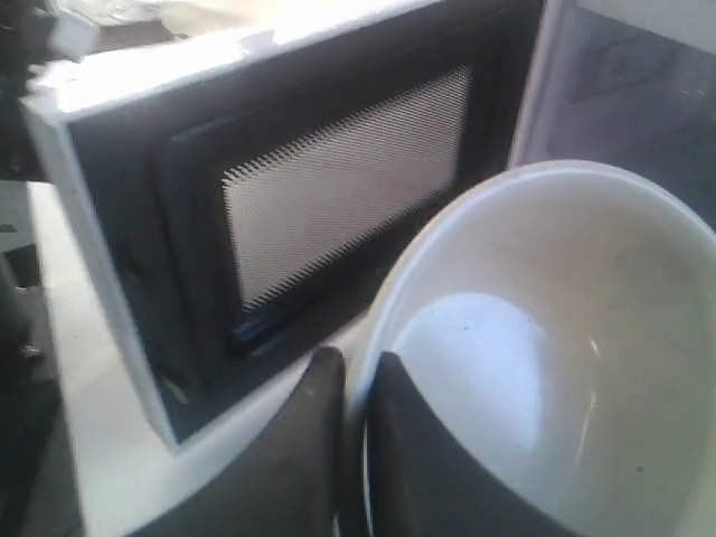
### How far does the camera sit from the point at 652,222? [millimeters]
Roughly 163 millimeters from the viewpoint.

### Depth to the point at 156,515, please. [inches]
Depth: 2.4 inches.

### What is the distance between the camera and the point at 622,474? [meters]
0.166 meters or so.

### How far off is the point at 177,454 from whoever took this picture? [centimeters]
Roughly 38.2 centimeters from the viewpoint.

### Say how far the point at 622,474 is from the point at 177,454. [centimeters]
Somewhere around 30.5 centimeters.

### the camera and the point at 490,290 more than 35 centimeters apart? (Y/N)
N.

